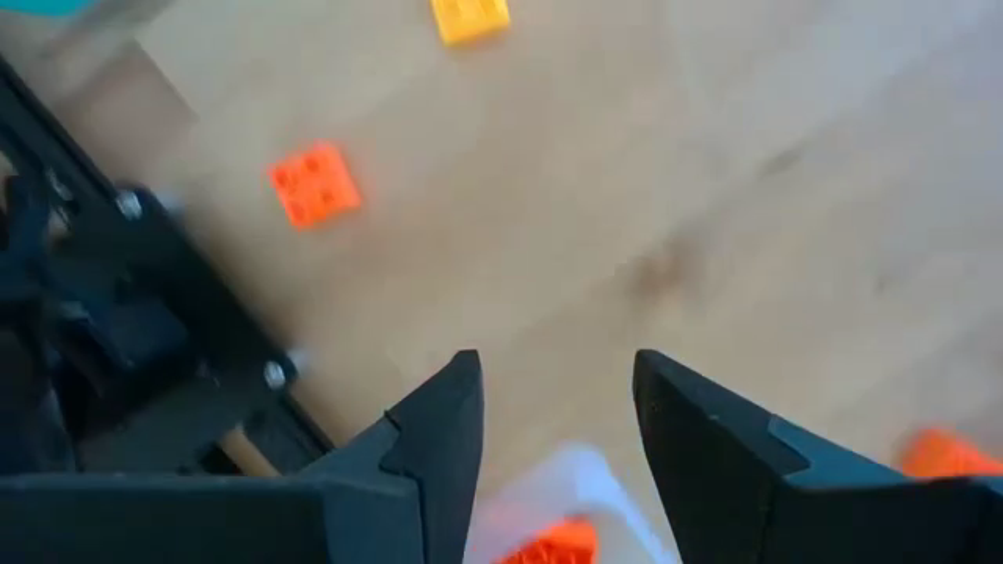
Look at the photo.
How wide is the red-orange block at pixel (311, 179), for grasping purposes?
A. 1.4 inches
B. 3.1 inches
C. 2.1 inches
A. 1.4 inches
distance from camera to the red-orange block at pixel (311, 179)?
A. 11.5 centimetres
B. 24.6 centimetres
B. 24.6 centimetres
